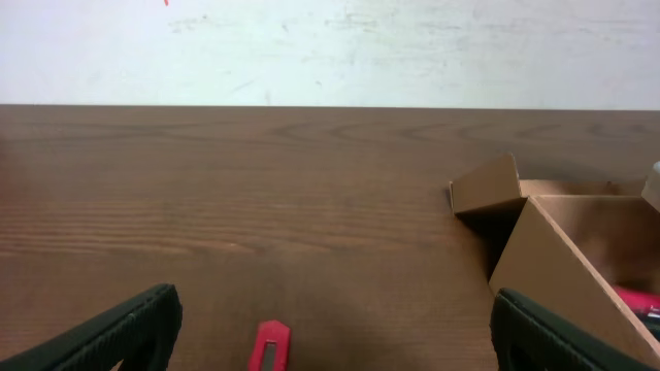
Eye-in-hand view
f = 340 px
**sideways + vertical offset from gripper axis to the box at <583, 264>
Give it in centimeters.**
14.7 centimeters to the right; 5.4 centimeters down.

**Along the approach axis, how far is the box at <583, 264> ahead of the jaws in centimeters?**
8.4 centimeters.

